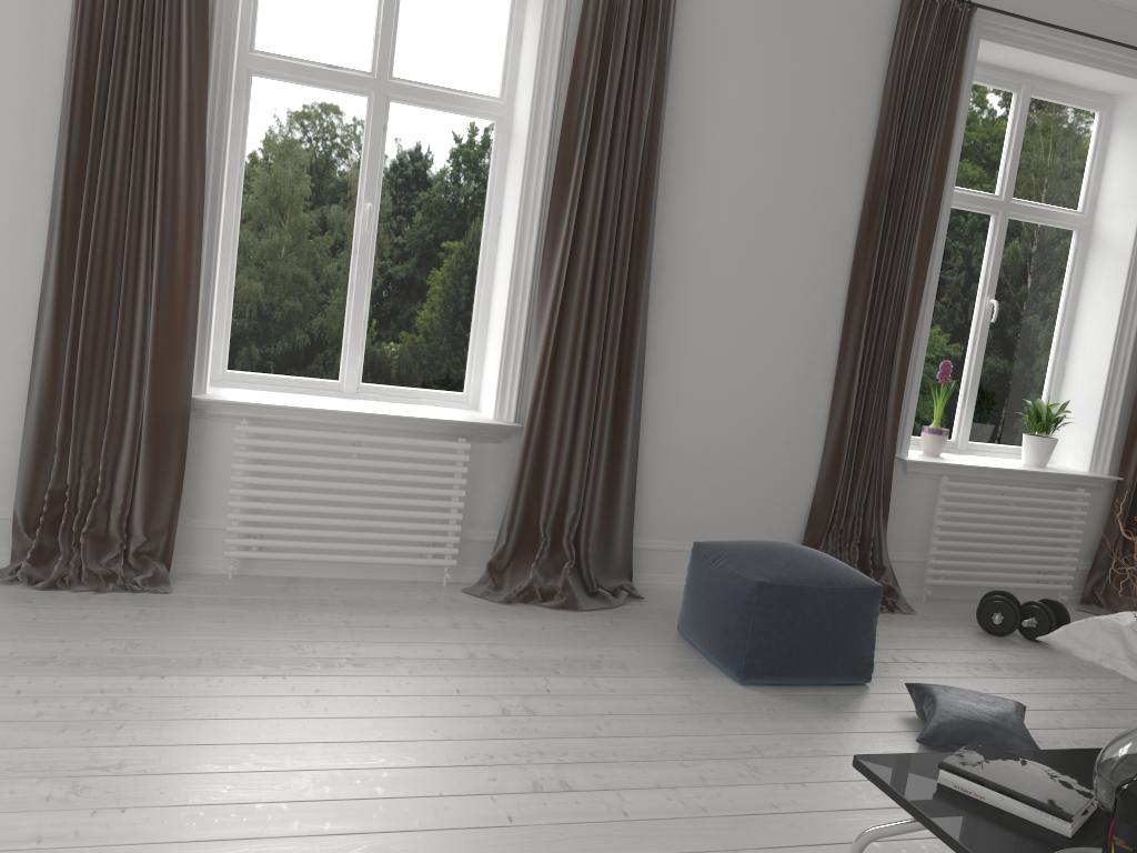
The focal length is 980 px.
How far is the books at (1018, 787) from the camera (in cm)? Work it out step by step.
Edges: (959, 750), (1095, 806)
Real size ≈ 30.1 cm
Size in the image = √((1095 - 959)² + (806 - 750)²) = 147 px
Depth = focal length × real size / size in the image = 980 × 30.1 / 147 = 200.7 cm
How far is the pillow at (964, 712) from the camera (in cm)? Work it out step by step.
Edges: (906, 684), (1038, 748)
Real size ≈ 46.2 cm
Size in the image = √((1038 - 906)² + (748 - 684)²) = 147 px
Depth = focal length × real size / size in the image = 980 × 46.2 / 147 = 308.0 cm
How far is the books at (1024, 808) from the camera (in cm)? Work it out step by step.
Edges: (937, 781), (1094, 811)
Real size ≈ 32.6 cm
Size in the image = √((1094 - 937)² + (811 - 781)²) = 160 px
Depth = focal length × real size / size in the image = 980 × 32.6 / 160 = 199.7 cm
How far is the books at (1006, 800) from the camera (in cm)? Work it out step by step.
Edges: (943, 769), (1081, 825)
Real size ≈ 30.3 cm
Size in the image = √((1081 - 943)² + (825 - 769)²) = 149 px
Depth = focal length × real size / size in the image = 980 × 30.3 / 149 = 199.3 cm
